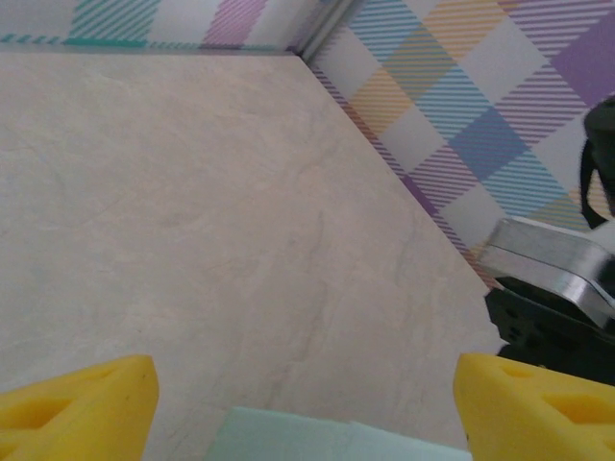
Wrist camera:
From where the picture was taken, the plaid wall at [461, 106] is about 605 mm away.
From where the picture was taken, point [527, 423] is about 65 mm away.
From where the picture was taken, point [145, 32] is about 413 mm away.
From where the picture was taken, point [531, 141] is about 571 mm away.
From where the picture was taken, point [483, 285] is about 604 mm away.
From where the picture was taken, point [503, 197] is about 619 mm away.
In the real scene, point [527, 423] and the plaid wall at [461, 106] are separated by 629 mm, point to point.
The estimated depth of point [472, 199] from the camera is 646 mm.
